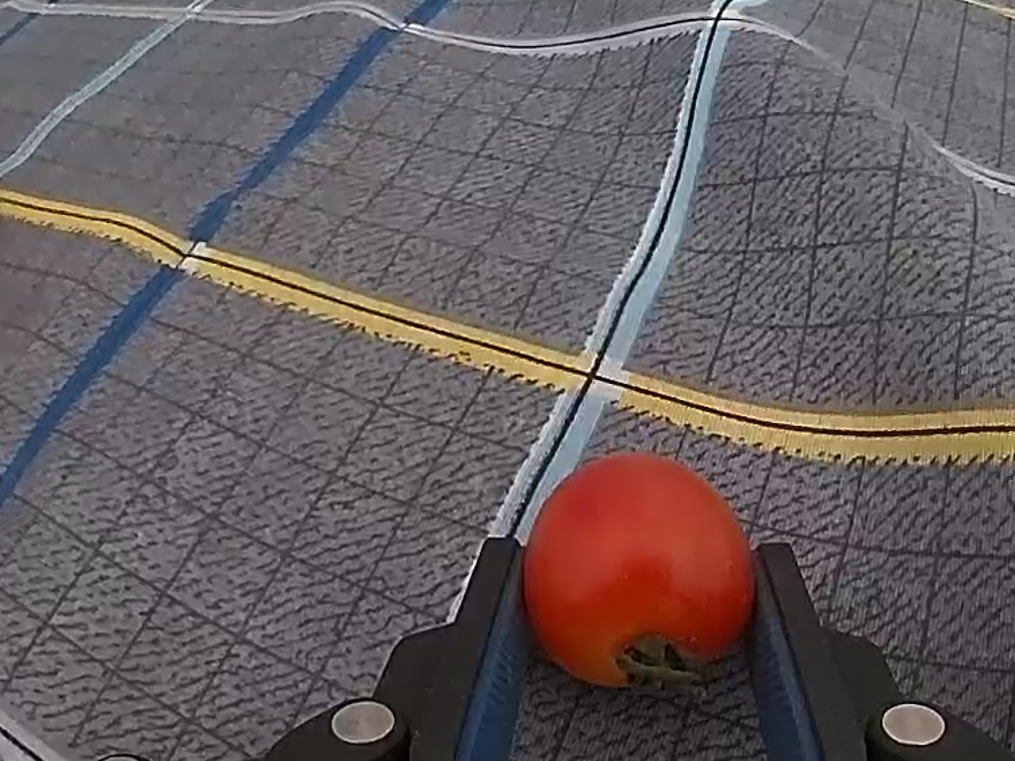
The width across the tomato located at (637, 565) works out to 1.2 inches.
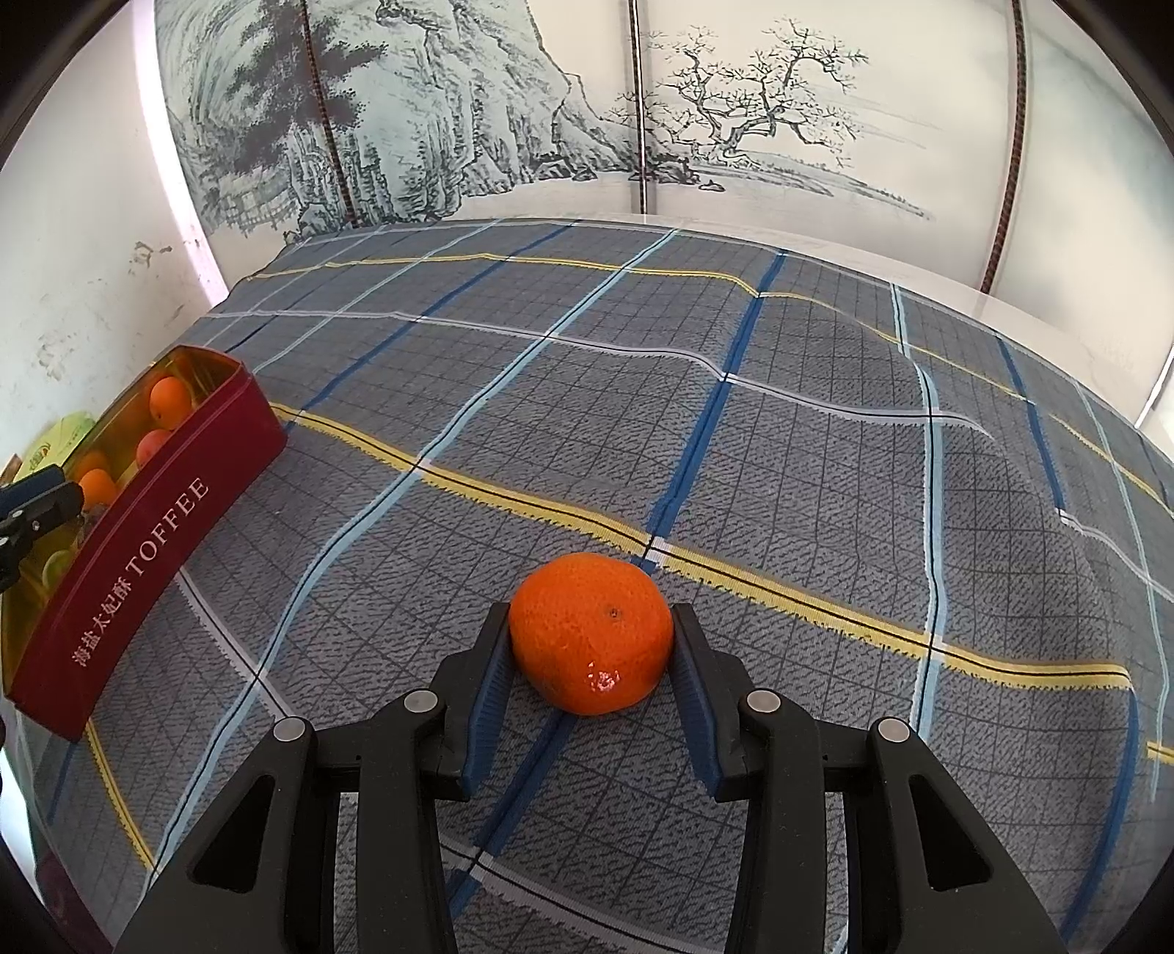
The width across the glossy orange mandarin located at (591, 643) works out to 1.5 inches.
